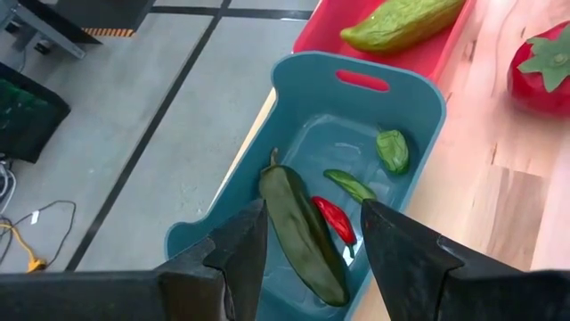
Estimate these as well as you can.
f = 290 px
<question>Please say distance from gripper finger tip until the dark green pepper near (298,226). Roughly is fine.</question>
<answer>Approximately 0.13 m.</answer>
<question>Tell me how far the end effector's fingertips are from the teal basket near (419,98). Roughly is fine.</question>
<answer>Roughly 0.14 m.</answer>
<question>Gripper needs to go left or right to reach the red chili near (336,218)?</question>
<answer>The answer is right.</answer>
